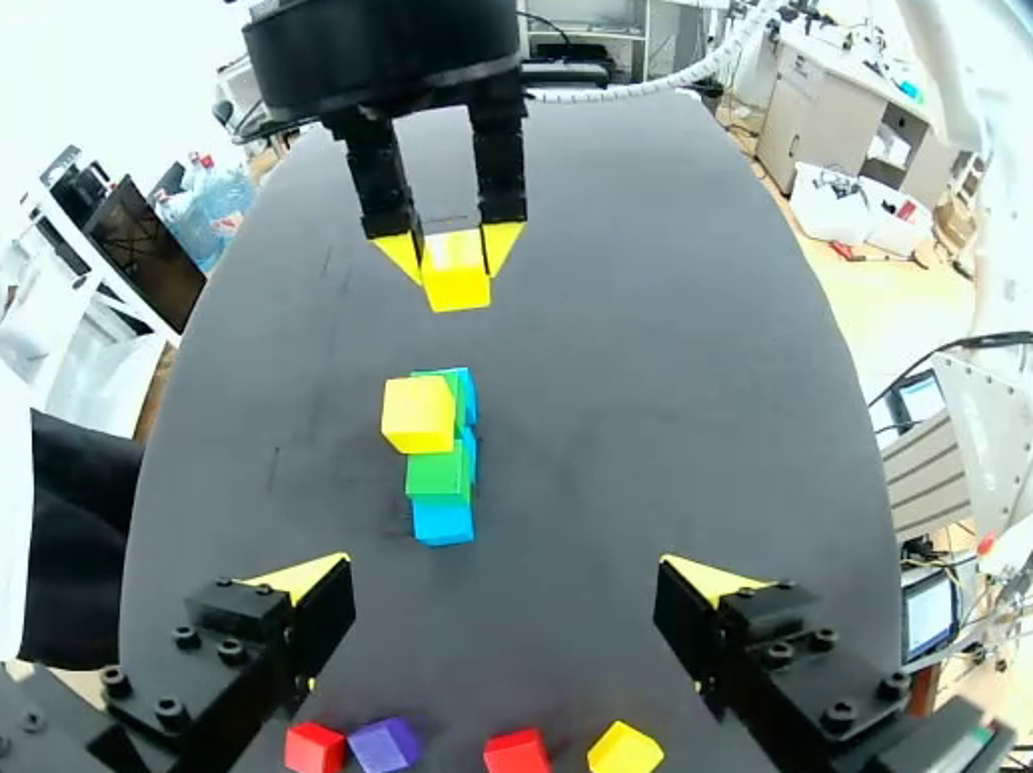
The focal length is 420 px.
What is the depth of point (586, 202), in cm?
39.0
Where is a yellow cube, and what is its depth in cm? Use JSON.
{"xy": [418, 408], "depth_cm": 20.4}
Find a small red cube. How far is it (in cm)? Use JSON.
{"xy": [516, 760], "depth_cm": 17.1}
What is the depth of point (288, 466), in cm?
29.1
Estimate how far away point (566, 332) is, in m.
0.320
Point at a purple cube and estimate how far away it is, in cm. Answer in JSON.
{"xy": [388, 748], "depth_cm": 17.6}
